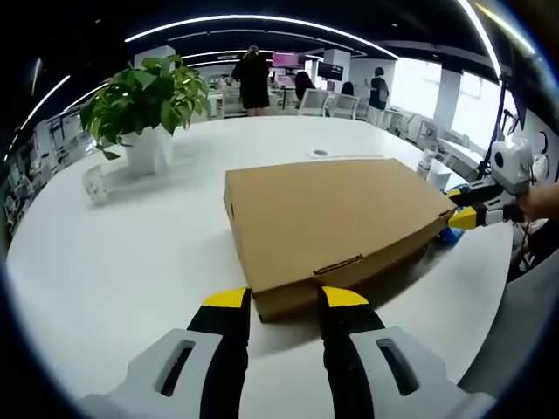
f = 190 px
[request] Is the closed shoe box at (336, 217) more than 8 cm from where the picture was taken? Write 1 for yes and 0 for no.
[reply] 1
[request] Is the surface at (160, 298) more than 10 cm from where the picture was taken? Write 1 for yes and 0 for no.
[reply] 1
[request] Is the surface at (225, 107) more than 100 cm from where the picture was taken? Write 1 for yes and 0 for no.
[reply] 1
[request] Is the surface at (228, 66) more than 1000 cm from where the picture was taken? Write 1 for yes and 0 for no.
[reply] 0
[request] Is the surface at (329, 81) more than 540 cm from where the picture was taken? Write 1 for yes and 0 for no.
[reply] 0
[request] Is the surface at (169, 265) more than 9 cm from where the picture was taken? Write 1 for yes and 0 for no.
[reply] 1
